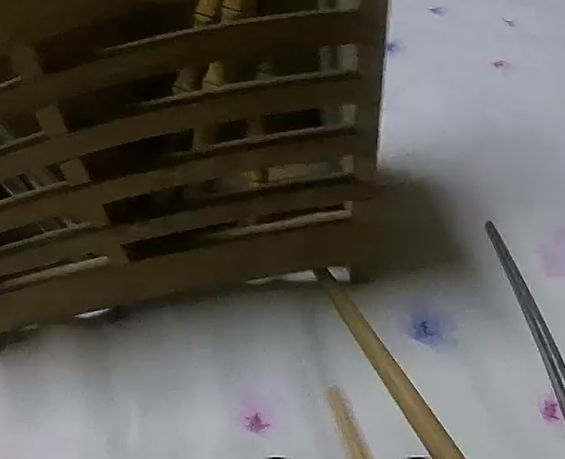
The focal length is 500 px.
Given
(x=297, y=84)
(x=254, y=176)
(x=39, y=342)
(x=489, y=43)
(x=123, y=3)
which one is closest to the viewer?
(x=123, y=3)

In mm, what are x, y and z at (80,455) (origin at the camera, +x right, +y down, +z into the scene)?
(-60, 61, 126)

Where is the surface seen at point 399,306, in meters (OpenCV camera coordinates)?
(0.036, 0.023, 0.150)

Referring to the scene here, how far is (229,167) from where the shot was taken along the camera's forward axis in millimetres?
122

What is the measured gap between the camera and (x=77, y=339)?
6.02 inches

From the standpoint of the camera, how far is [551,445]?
114mm

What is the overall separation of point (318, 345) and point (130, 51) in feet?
0.31

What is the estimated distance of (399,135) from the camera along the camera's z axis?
209 mm

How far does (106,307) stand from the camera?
15.2 centimetres

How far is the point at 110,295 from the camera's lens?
0.15 meters

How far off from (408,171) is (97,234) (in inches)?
4.69

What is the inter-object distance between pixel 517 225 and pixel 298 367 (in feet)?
0.31

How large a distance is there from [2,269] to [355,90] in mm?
106

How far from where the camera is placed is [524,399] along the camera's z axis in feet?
0.41

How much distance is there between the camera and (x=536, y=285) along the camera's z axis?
151 mm

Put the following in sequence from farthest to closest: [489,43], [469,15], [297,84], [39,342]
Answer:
[469,15], [489,43], [39,342], [297,84]

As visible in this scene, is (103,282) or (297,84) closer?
(297,84)

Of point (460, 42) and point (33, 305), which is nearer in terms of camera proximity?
point (33, 305)

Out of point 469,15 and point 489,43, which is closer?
point 489,43

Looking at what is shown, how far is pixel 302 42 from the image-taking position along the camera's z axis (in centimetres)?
10.2

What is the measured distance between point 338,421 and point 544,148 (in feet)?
0.50

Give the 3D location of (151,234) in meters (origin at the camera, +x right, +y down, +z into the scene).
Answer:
(-0.035, 0.000, 0.133)

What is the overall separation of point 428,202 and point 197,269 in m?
0.09
